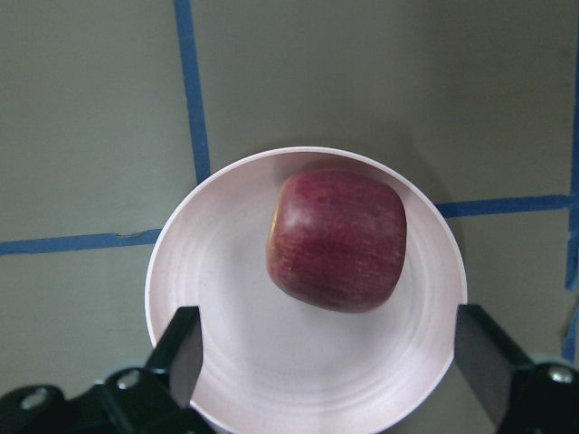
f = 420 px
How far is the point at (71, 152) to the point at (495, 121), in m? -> Roughly 0.268 meters in a straight line.
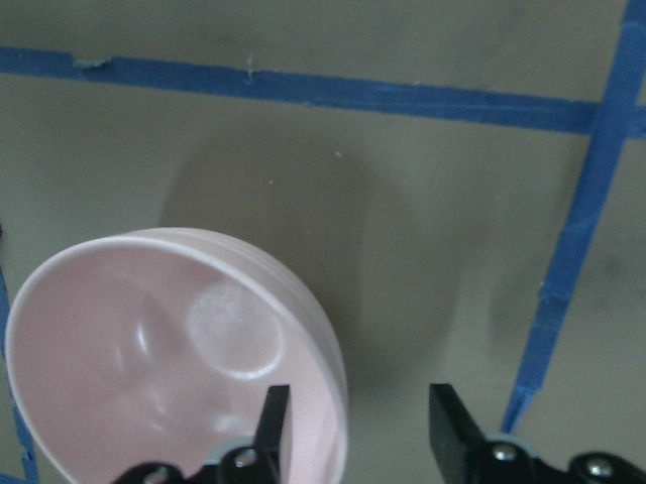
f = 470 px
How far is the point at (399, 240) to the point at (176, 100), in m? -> Roughly 0.097 meters in a straight line.
